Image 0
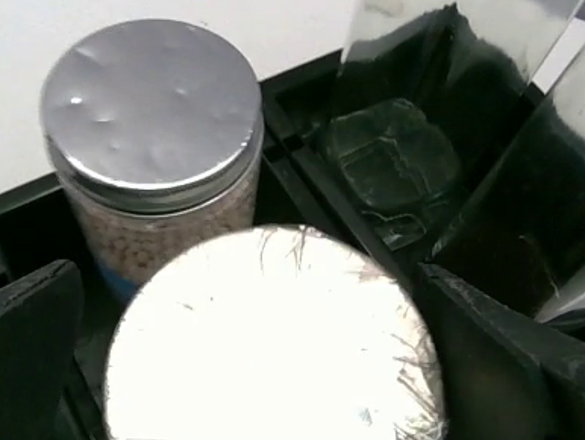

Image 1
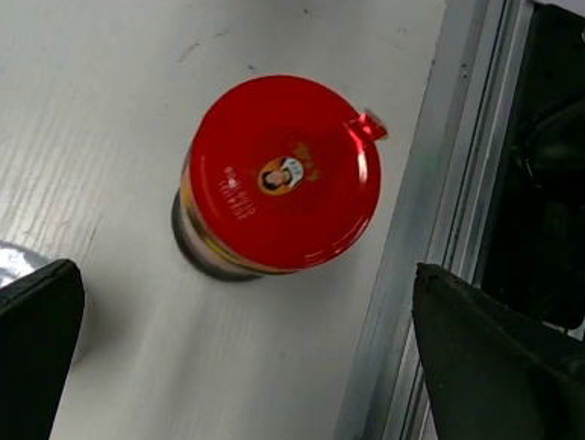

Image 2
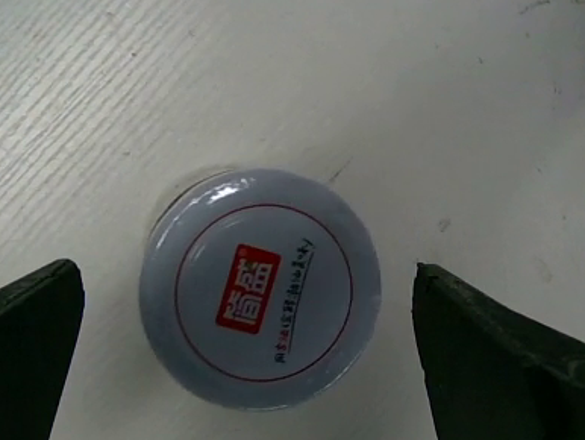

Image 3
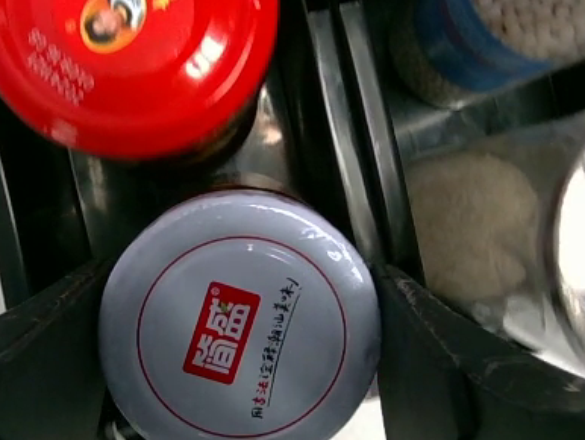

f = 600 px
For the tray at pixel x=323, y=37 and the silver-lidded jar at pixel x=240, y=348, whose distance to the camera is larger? The tray.
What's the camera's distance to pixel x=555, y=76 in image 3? 26.8 centimeters.
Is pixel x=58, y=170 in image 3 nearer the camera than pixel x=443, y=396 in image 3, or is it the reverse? Pixel x=443, y=396 in image 3.
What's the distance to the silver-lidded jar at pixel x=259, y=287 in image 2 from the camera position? 14.3 centimeters.
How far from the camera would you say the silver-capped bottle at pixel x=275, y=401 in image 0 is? 10.3 centimeters.
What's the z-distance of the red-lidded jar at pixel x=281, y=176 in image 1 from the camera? 19.3 centimeters.
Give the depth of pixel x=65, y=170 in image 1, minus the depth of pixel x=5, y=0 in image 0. -5.7 centimeters.
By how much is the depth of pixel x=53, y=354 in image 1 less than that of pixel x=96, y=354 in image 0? 12.5 centimeters.
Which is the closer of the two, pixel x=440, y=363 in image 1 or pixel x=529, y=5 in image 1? Pixel x=440, y=363 in image 1.
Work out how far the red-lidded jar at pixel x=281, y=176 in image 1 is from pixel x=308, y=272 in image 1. 14.5 centimeters.
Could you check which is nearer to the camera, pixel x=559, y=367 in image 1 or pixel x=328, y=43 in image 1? Pixel x=559, y=367 in image 1.
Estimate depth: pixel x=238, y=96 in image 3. 12.8 centimeters.
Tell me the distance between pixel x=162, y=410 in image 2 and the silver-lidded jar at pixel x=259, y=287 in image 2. 12.1 centimeters.
